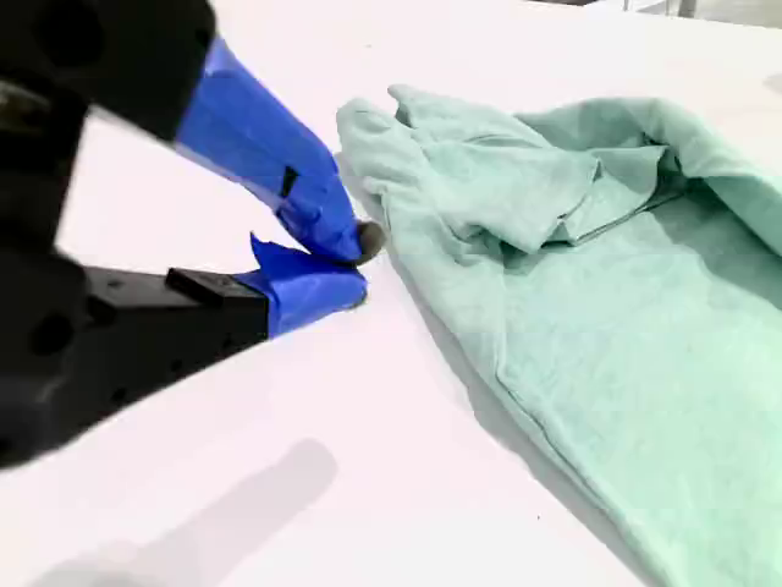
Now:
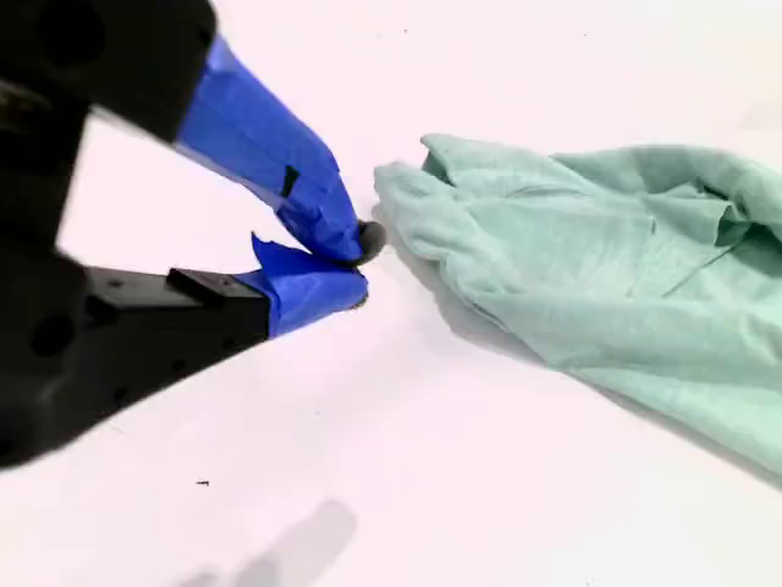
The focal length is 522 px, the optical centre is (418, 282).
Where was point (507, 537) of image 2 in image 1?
[457, 485]
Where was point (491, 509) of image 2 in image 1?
[440, 457]
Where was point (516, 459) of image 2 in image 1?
[469, 408]
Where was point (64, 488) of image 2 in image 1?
out of view
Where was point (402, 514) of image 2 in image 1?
[336, 464]
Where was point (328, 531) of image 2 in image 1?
[243, 483]
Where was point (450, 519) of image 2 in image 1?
[391, 468]
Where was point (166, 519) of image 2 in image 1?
[40, 473]
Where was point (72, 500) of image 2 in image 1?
out of view
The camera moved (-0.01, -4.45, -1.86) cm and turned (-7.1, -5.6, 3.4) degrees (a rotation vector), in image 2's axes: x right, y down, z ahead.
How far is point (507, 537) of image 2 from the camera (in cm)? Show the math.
In image 1: (457, 485)
Lens distortion: too large to triangulate
Depth by eye ≈ 16.0 cm
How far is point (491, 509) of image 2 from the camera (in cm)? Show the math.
In image 1: (440, 457)
Lens distortion: too large to triangulate
Depth by eye ≈ 16.7 cm
